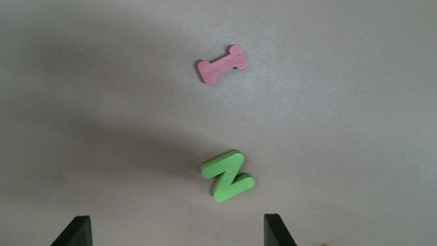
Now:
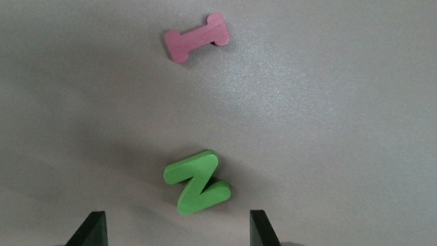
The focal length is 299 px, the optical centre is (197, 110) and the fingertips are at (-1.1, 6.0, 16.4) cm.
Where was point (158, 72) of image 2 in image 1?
[193, 92]
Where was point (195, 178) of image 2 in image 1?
[226, 172]
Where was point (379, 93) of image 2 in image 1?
[365, 96]
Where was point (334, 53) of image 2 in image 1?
[328, 67]
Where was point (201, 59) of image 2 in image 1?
[225, 80]
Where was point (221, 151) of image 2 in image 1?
[245, 150]
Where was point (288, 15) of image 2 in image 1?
[290, 41]
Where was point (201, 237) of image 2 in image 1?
[232, 218]
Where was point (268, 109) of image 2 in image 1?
[279, 115]
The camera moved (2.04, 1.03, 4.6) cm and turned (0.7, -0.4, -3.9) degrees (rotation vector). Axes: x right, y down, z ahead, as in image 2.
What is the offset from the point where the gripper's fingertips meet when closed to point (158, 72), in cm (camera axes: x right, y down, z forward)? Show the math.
In image 1: (193, 92)
Lens distortion: small
Without the rotation = (193, 92) rotated by (-0.7, 0.4, 3.9) degrees = (196, 96)
Shift in x = 196 − 158 = 38 px
Pixels from centre = 196 − 197 = -1 px
Depth = (focal length × move right − pixels from centre × move ahead) / shift = (299 × 2.04 − (-1) × 4.6) / 38 = (609.96 − (-4.6)) / 38 = 614.56 / 38 = 16.2 cm
Right of the camera = (x − centre x) × depth / focal length = (158 − 197) × 16.2 / 299 = -2.1 cm
Down from the camera = (y − centre y) × depth / focal length = (72 − 110) × 16.2 / 299 = -2.1 cm
From the fingertips = (right, down, depth) − fingertips = (-2.1, -2.1, 16.2) − (-1.1, 6.0, 16.4) = (-1.0, -8.1, -0.2) cm
Between the fingers? no
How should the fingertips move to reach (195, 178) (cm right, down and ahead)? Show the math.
In image 1: (226, 172)
Lens distortion: small
Without the rotation = (226, 172) rotated by (-0.7, 0.4, 3.9) degrees = (224, 178)
Shift in x = 224 − 195 = 29 px
Pixels from centre = 224 − 197 = 27 px
Depth = (focal length × move right − pixels from centre × move ahead) / shift = (299 × 2.04 − 27 × 4.6) / 29 = (609.96 − 124.2) / 29 = 485.76 / 29 = 16.8 cm
Right of the camera = (x − centre x) × depth / focal length = (195 − 197) × 16.8 / 299 = -0.1 cm
Down from the camera = (y − centre y) × depth / focal length = (178 − 110) × 16.8 / 299 = 3.8 cm
From the fingertips = (right, down, depth) − fingertips = (-0.1, 3.8, 16.8) − (-1.1, 6.0, 16.4) = (1.0, -2.2, 0.4) cm
Between the fingers? no
